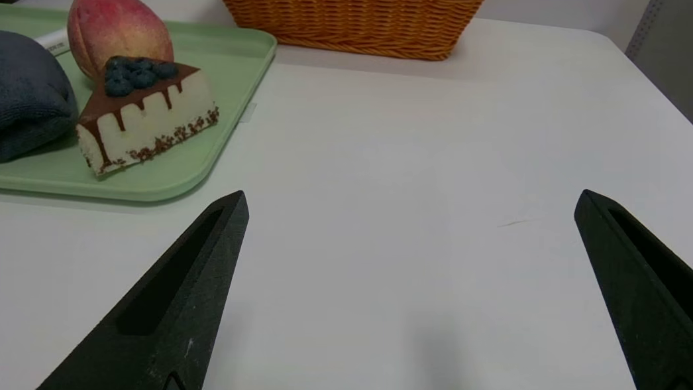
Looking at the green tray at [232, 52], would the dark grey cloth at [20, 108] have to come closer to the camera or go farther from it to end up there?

Farther

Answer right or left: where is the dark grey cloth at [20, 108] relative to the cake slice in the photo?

Left

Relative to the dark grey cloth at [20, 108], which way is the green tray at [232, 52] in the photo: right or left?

Right

